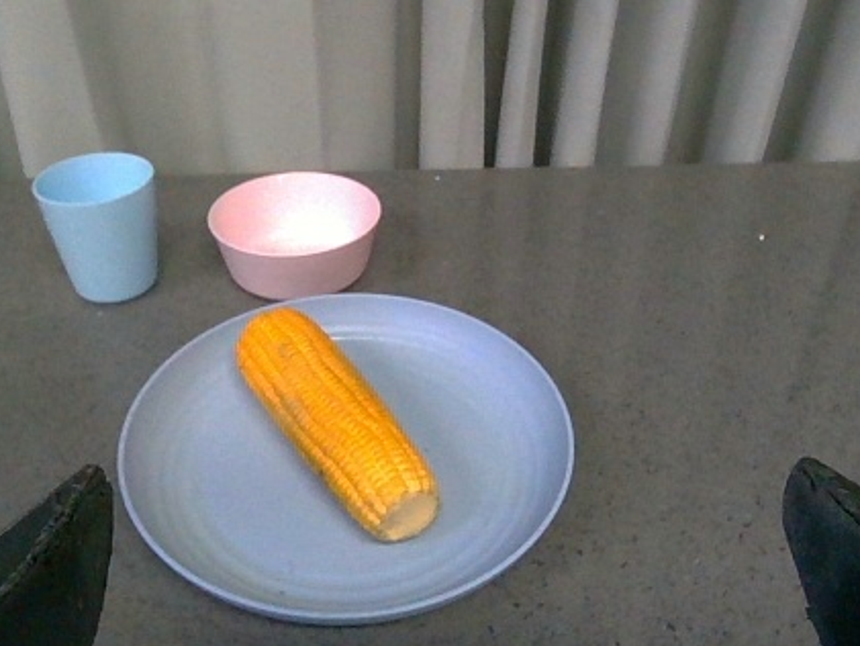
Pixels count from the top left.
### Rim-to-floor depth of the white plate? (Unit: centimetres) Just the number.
2.3

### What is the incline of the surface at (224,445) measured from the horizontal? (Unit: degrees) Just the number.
5

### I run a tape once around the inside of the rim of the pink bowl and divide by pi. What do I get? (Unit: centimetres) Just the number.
11.2

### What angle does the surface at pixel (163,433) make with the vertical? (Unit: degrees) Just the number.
52

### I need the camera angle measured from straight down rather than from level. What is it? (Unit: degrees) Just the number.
55

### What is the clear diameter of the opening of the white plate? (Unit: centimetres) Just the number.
21.3

